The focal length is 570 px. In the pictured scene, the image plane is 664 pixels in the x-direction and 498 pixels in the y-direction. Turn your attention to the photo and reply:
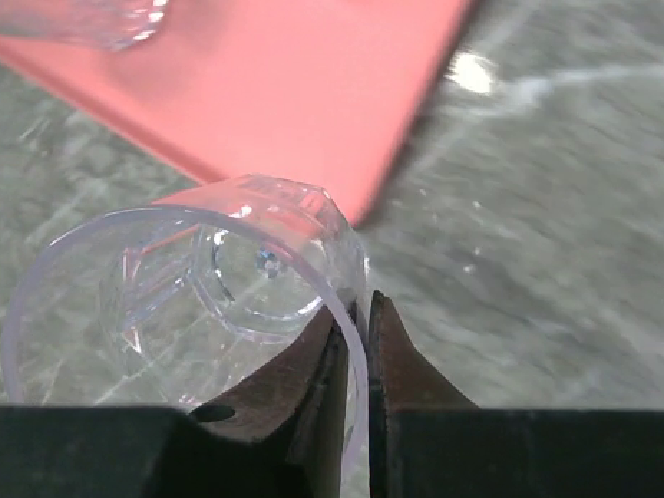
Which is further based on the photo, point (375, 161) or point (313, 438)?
point (375, 161)

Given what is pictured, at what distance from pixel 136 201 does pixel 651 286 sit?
27.0 cm

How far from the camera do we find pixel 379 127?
26.2 centimetres

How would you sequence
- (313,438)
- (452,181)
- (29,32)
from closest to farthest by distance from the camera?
(313,438)
(452,181)
(29,32)

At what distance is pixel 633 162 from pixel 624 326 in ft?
0.228

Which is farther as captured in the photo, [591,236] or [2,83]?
[2,83]

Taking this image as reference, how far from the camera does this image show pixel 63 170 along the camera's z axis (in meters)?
0.351

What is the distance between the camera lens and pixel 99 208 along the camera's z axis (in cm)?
34.3

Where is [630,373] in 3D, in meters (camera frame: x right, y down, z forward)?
(0.128, 0.054, 0.233)

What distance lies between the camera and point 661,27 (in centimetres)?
21.1

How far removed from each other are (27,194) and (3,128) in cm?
4.4

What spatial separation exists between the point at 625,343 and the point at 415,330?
9.4 centimetres

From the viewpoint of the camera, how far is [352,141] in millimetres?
268

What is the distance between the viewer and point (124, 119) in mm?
323

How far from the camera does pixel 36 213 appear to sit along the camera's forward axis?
14.37 inches

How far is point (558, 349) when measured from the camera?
0.244 m

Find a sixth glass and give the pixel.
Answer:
[247, 273]

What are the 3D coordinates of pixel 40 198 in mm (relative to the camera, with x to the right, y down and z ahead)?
(-179, -31, 362)
